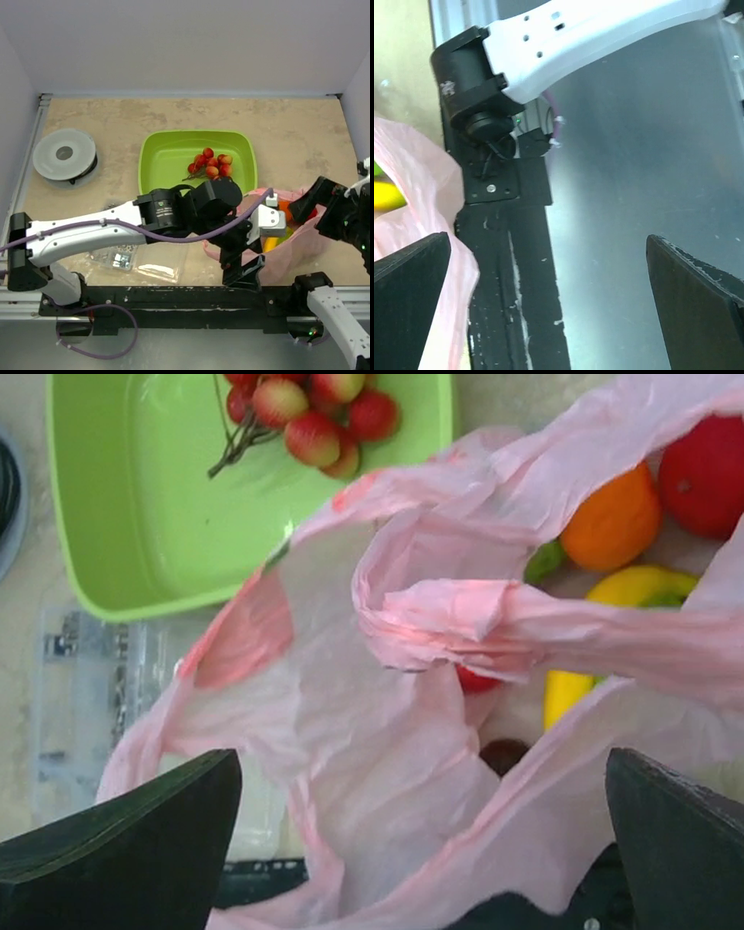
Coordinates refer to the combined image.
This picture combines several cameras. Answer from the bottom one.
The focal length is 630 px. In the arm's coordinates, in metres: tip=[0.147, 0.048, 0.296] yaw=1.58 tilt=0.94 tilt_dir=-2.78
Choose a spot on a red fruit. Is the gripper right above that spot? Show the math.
Red fruit: at (711, 474)
Spot straight below the gripper: (613, 714)
Gap right in the image ≈ 0.063 m
Gap up in the image ≈ 0.126 m
Image right, in the arm's axes = (cos(yaw), sin(yaw)) = (cos(1.58), sin(1.58)) = (-0.009, 1.000)
Image up, in the arm's axes = (-sin(yaw), cos(yaw)) = (-1.000, -0.009)
Move = gap right × image right + gap up × image up = 0.063 × (-0.009, 1.000) + 0.126 × (-1.000, -0.009) = (-0.127, 0.062) m
New position = tip + move = (0.147, 0.048) + (-0.127, 0.062) = (0.020, 0.110) m
Distance to move = √((-0.127)² + 0.062²) = 0.141 m
Lined up (within 0.02 m)? 0.141 ≥ 0.02, so no
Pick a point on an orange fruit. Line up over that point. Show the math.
Orange fruit: at (610, 522)
Spot straight below the gripper: (613, 714)
Gap right in the image ≈ 0.011 m
Gap up in the image ≈ 0.109 m
Image right, in the arm's axes = (cos(yaw), sin(yaw)) = (cos(1.58), sin(1.58)) = (-0.009, 1.000)
Image up, in the arm's axes = (-sin(yaw), cos(yaw)) = (-1.000, -0.009)
Move = gap right × image right + gap up × image up = 0.011 × (-0.009, 1.000) + 0.109 × (-1.000, -0.009) = (-0.109, 0.010) m
New position = tip + move = (0.147, 0.048) + (-0.109, 0.010) = (0.038, 0.058) m
Distance to move = √((-0.109)² + 0.010²) = 0.109 m
Lined up already (within 0.02 m)? 0.109 ≥ 0.02, so no
